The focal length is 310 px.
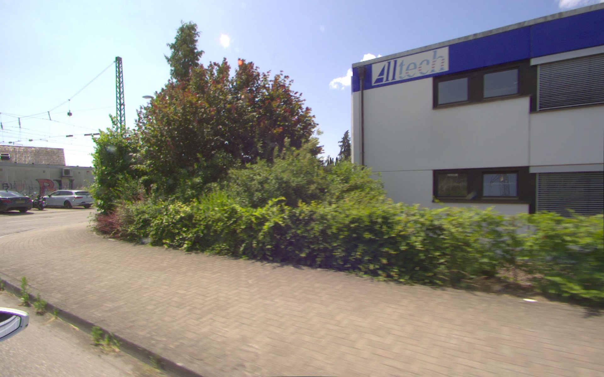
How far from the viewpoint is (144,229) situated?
25.2ft

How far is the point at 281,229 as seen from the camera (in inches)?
224

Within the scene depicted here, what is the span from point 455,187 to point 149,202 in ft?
30.2

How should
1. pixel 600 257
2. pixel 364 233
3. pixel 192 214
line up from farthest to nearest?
pixel 192 214
pixel 364 233
pixel 600 257

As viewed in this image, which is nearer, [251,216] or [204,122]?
[251,216]

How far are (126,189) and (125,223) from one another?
217 cm

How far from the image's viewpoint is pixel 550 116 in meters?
8.37

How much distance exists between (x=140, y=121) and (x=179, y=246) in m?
4.24

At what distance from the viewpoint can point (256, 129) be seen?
349 inches

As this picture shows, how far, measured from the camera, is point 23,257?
6.96 m

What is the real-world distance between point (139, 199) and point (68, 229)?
4217mm

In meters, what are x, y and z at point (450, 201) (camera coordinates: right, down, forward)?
(4.73, 0.23, 9.84)

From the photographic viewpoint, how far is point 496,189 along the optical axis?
400 inches

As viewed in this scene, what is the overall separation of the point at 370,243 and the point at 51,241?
933 cm

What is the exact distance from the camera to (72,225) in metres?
13.9

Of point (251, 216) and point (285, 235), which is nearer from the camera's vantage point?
point (285, 235)

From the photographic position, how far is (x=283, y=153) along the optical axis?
8942 mm

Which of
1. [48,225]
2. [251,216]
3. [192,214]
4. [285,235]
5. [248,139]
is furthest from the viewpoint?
[48,225]

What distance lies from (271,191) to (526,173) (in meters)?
7.42

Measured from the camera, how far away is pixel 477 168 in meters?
9.33

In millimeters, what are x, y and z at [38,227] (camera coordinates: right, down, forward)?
(-11760, 1434, 13770)

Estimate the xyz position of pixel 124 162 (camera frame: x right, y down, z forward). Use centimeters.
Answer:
(-626, -107, 1088)

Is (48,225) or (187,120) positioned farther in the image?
(48,225)
